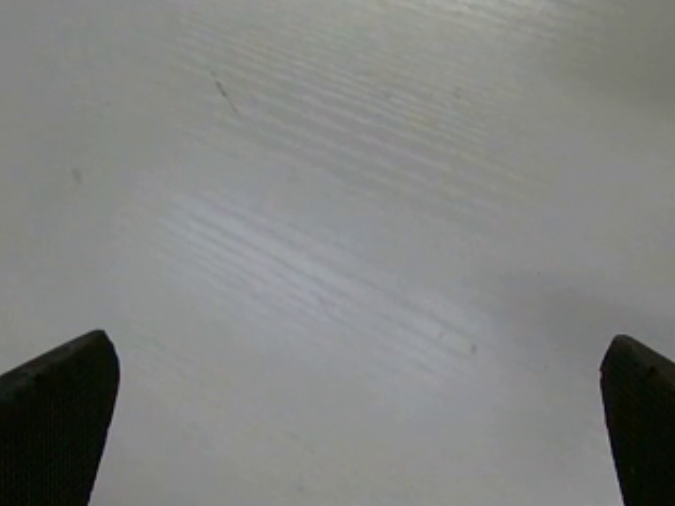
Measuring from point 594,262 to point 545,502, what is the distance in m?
0.081

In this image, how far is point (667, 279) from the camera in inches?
9.27

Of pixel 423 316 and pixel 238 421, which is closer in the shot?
pixel 423 316

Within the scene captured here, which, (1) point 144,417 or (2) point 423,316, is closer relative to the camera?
(2) point 423,316

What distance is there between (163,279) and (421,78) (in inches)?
4.83

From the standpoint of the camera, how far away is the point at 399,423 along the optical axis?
28.4 cm

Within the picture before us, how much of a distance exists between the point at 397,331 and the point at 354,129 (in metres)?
0.067

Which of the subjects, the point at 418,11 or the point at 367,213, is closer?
the point at 418,11

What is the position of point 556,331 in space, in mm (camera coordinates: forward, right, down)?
(253, 67, 24)

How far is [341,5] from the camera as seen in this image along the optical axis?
25.9 cm

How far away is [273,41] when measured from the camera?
27.1 cm

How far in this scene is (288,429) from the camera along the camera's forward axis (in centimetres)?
30.3

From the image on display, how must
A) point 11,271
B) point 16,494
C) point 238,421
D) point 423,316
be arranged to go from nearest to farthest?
point 16,494
point 423,316
point 238,421
point 11,271

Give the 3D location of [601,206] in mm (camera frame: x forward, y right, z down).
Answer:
(239, 76, -13)

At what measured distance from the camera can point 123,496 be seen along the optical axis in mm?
345

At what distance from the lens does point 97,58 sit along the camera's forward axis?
0.991 feet

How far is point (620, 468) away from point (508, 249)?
123 millimetres

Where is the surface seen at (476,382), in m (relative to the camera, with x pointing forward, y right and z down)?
(0.268, 0.045, 0.041)

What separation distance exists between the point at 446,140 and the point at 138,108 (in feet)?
0.373

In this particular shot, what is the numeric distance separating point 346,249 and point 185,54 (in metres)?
0.086

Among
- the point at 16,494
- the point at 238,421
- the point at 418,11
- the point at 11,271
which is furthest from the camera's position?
the point at 11,271

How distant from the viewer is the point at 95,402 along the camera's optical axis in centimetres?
14.1

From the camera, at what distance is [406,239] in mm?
267
